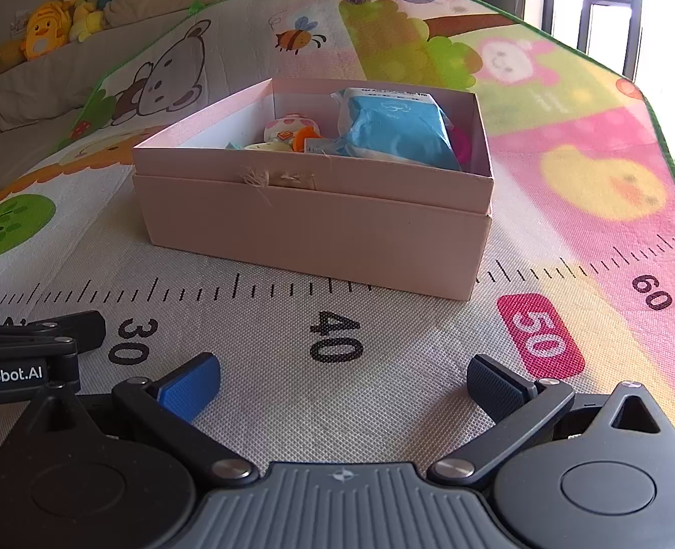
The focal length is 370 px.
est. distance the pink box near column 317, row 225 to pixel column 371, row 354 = 6.7 centimetres
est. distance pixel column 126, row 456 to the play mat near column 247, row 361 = 11.0 centimetres
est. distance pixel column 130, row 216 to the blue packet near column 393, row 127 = 21.1 centimetres
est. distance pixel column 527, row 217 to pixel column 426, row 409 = 18.5 centimetres
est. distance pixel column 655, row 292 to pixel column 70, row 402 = 29.2 centimetres
